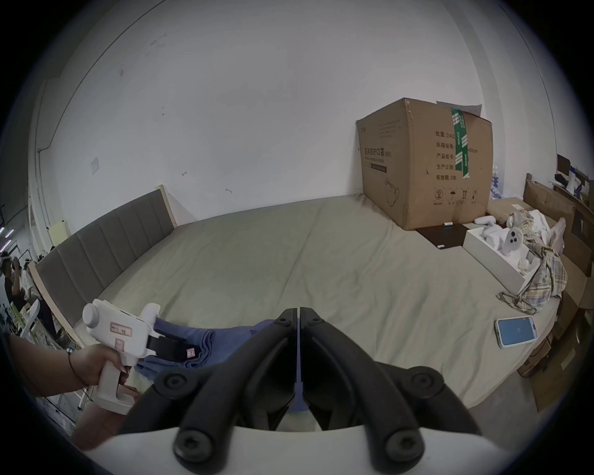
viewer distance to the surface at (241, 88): 83.4 cm.
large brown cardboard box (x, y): (424, 167)
